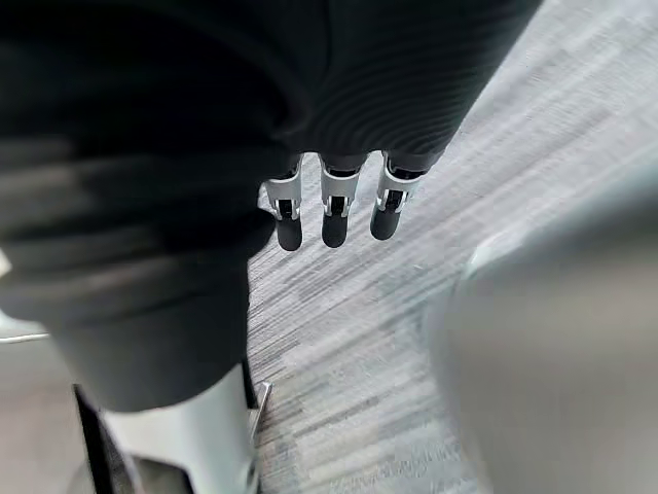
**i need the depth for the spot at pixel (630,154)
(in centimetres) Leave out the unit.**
45.5

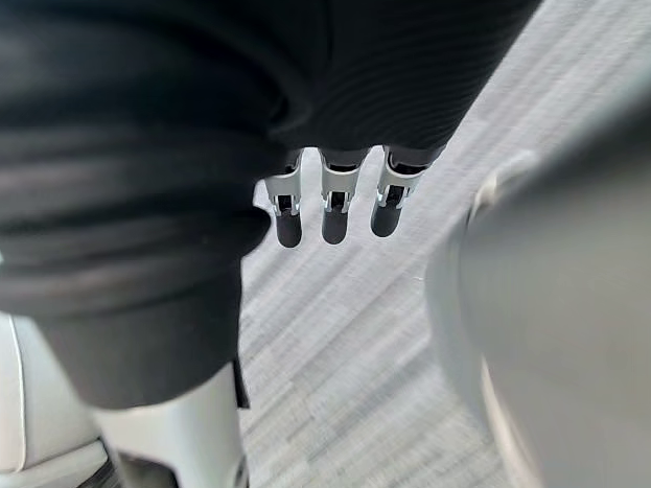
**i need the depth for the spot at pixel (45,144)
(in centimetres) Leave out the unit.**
4.2

